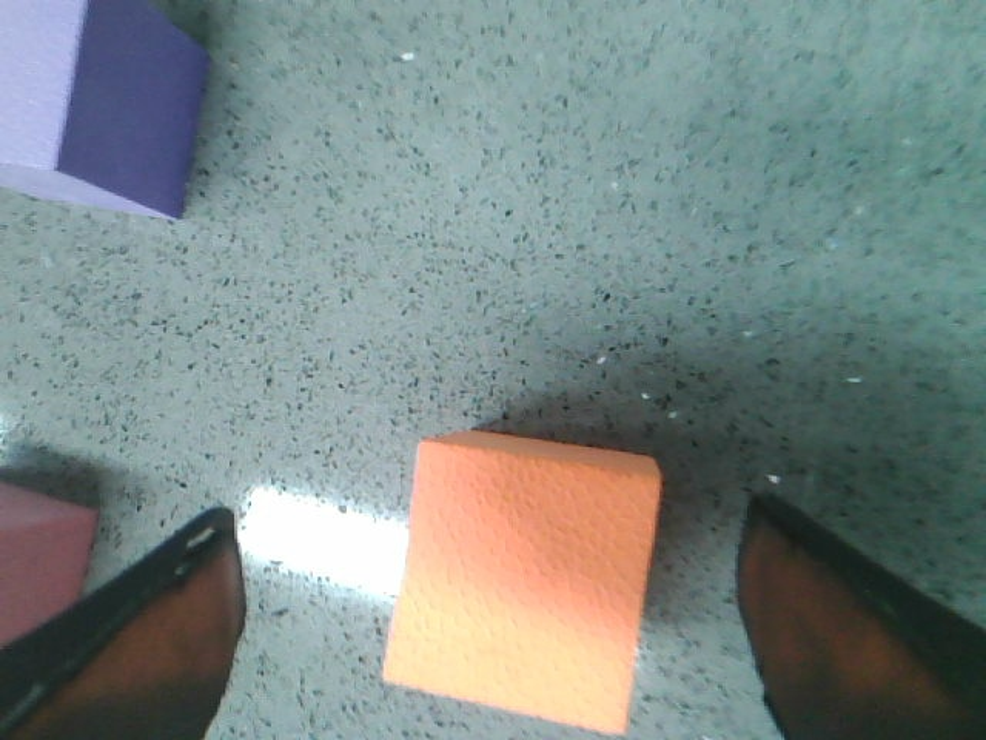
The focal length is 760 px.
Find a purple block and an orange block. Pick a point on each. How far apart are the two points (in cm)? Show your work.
Purple block: at (100, 77), depth ~ 21.9 cm
Orange block: at (518, 609), depth ~ 17.9 cm
Offset in the image plane ~ 18.2 cm
Depth offset = 21.9 - 17.9 = 4.0 cm
Total distance = sqrt(offset in the image plane**2 + depth offset**2) = sqrt(18.2**2 + 4.0**2) = 18.6 cm
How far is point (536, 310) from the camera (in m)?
0.24
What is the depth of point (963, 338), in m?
0.22
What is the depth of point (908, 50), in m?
0.23
